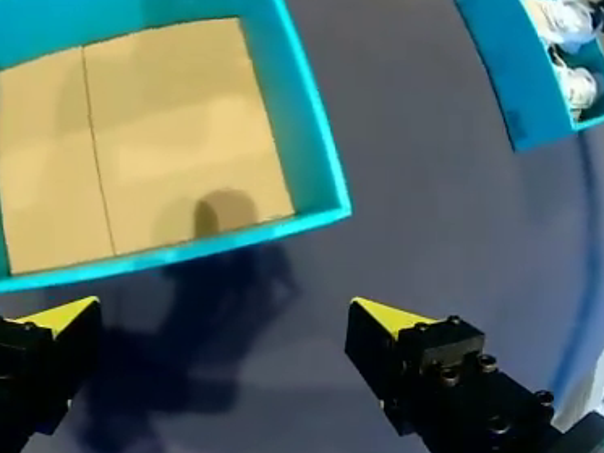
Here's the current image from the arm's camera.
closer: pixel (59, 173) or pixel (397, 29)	pixel (59, 173)
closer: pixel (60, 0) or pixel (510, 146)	pixel (60, 0)
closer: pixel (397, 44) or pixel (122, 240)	pixel (122, 240)
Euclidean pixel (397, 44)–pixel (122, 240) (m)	0.466
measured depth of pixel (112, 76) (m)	0.335
